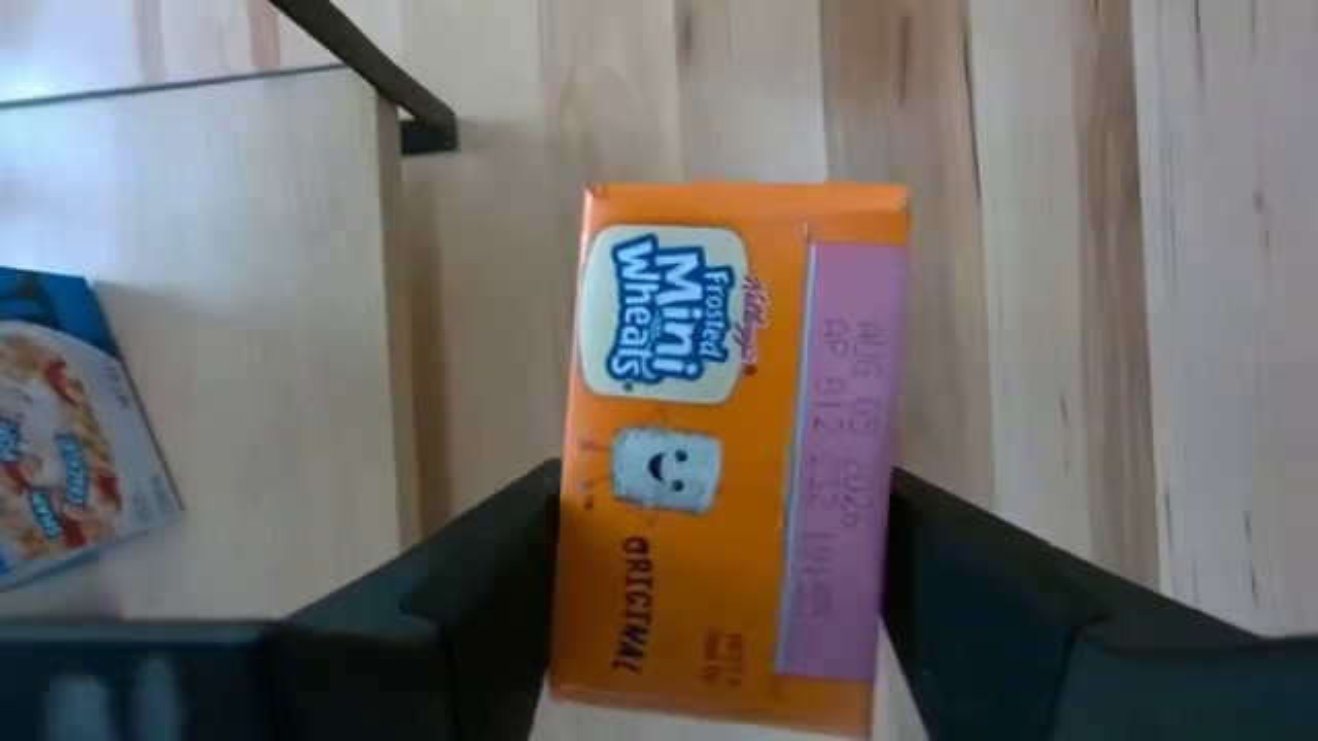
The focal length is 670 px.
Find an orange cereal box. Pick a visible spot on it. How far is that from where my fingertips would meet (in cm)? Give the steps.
Where the fingertips would meet: at (725, 493), depth ≈ 11.0 cm
Orange cereal box: at (744, 276), depth ≈ 8.3 cm
Ahead = object depth − fingertip depth = 8.3 − 11.0 = -2.7 cm
Right of the fingertips ≈ 0.0 cm
Down from the fingertips ≈ -3.1 cm
Total distance = √(ahead² + right² + down²) = √((-2.7)² + 0.0² + (-3.1)²) = 4.1 cm
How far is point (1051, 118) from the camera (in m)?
0.194
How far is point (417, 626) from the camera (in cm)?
5.5
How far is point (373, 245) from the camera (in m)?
0.173
